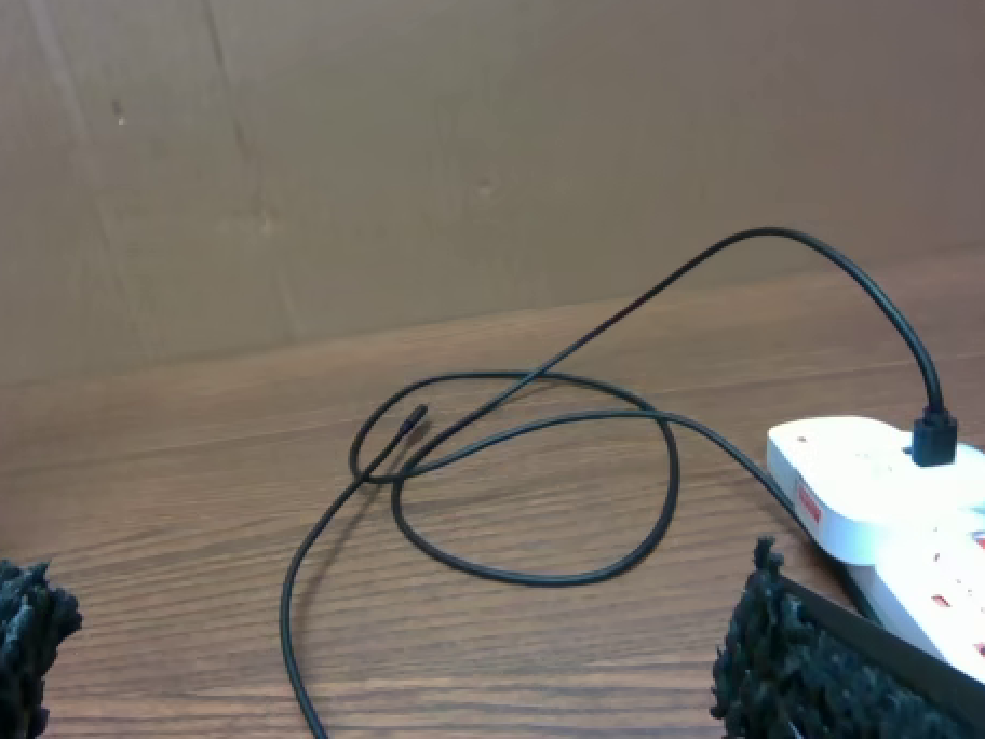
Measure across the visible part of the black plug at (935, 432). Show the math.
True span ~ 2.3 cm
Opposite edges: (935, 411), (935, 465)
Span in the image = 465 - 411 = 54 px
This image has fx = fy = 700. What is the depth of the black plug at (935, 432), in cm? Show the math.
Distance from the camera = focal length * true span / span in the image = 700 * 2.3 / 54 = 29.8 cm
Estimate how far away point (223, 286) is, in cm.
64.6
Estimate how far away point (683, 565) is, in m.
0.327
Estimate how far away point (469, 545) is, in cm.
36.8
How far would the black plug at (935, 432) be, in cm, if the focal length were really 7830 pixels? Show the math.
Distance from the camera = focal length * true span / span in the image = 7830 * 2.3 / 54 = 333.5 cm
